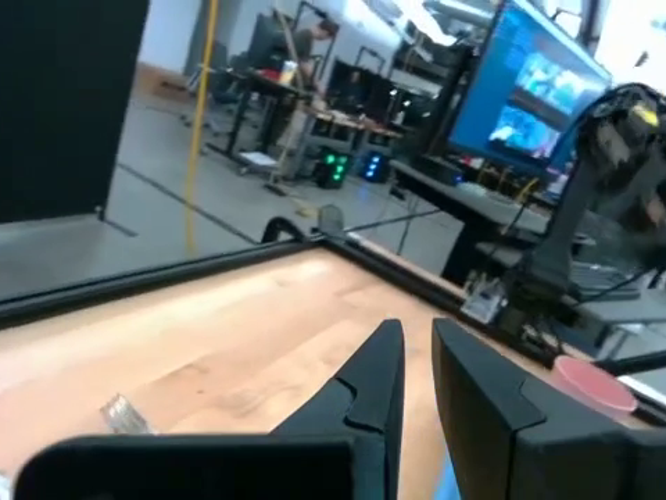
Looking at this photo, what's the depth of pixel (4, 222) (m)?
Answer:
2.288 m.
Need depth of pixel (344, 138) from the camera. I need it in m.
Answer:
5.278 m.
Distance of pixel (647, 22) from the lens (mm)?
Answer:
3719 mm.
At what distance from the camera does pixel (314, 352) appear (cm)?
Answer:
52.7 cm.
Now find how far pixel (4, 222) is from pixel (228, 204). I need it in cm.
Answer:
164.3 cm.
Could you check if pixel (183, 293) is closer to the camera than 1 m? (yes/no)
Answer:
Yes.
